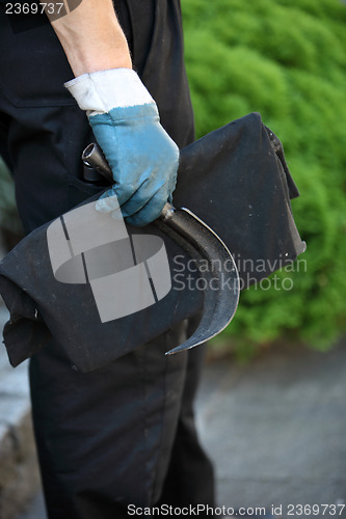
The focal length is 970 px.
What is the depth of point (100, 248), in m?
1.406
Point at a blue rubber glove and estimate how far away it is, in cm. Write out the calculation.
Location: (128, 141)
Endpoints: (103, 71), (155, 218)
Size in the image = √((155 - 103)² + (218 - 71)²) = 156 px
True size ≈ 21.6 cm
Distance = focal length × true size / size in the image = 970 × 21.6 / 156 = 134.3 cm
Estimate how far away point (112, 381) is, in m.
1.521
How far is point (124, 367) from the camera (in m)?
1.519
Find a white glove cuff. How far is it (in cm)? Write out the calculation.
Location: (108, 90)
Endpoints: (69, 90), (147, 90)
Size in the image = 147 - 69 = 78 px
True size ≈ 10.7 cm
Distance = focal length × true size / size in the image = 970 × 10.7 / 78 = 133.1 cm
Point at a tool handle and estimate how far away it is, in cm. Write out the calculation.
Location: (105, 170)
Endpoints: (84, 151), (171, 216)
Size in the image = √((171 - 84)² + (216 - 151)²) = 109 px
True size ≈ 15.1 cm
Distance = focal length × true size / size in the image = 970 × 15.1 / 109 = 134.4 cm
